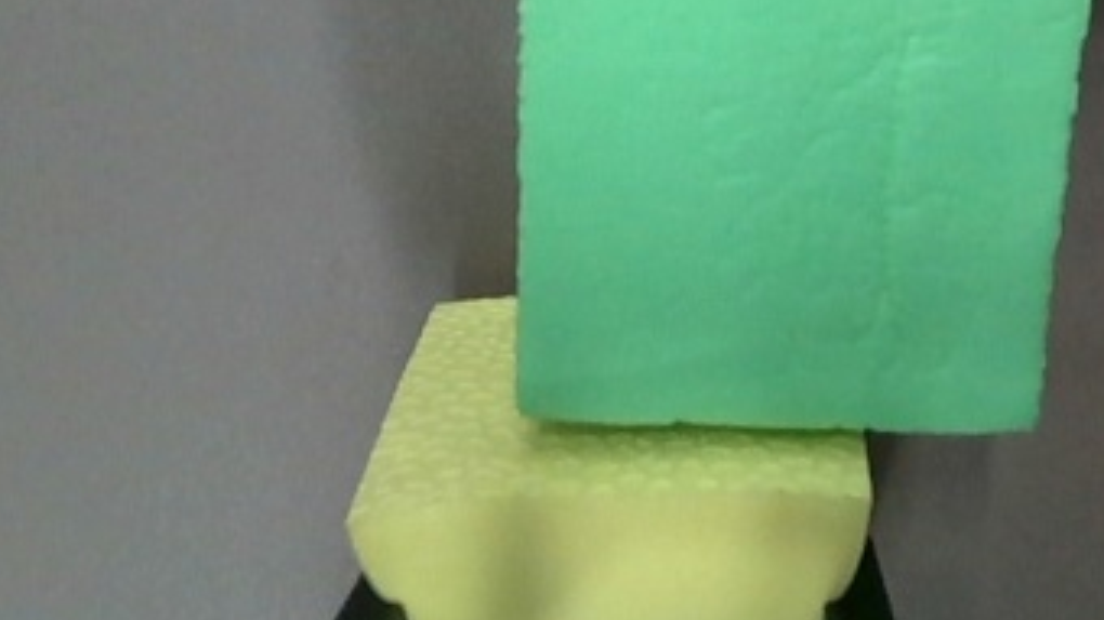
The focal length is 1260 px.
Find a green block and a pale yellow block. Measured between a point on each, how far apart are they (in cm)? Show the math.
Green block: pixel (800, 89), depth ≈ 13.0 cm
Pale yellow block: pixel (612, 592), depth ≈ 13.1 cm
Offset across the image ≈ 5.6 cm
Depth offset = 13.1 − 13.0 = 0.1 cm
Distance = √(offset across the image² + depth offset²) = √(5.6² + 0.1²) = 5.6 cm
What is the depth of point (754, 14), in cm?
12.9
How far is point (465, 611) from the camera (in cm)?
13.1
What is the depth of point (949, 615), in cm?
21.2
